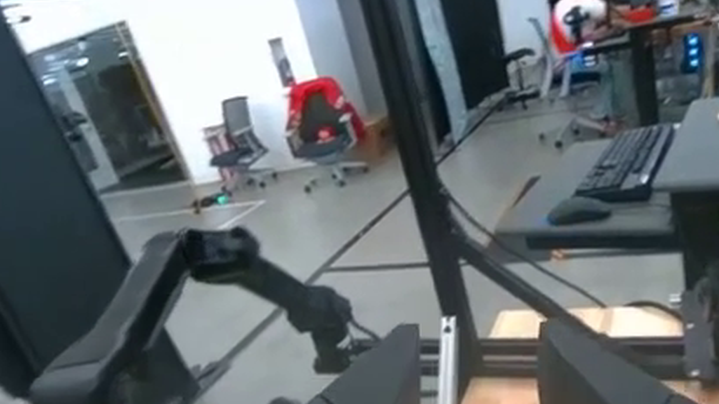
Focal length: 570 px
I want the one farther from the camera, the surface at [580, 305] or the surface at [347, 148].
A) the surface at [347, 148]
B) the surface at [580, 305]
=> A)
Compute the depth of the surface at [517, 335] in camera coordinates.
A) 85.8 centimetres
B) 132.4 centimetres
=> A)
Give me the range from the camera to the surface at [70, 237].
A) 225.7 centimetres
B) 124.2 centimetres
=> A)
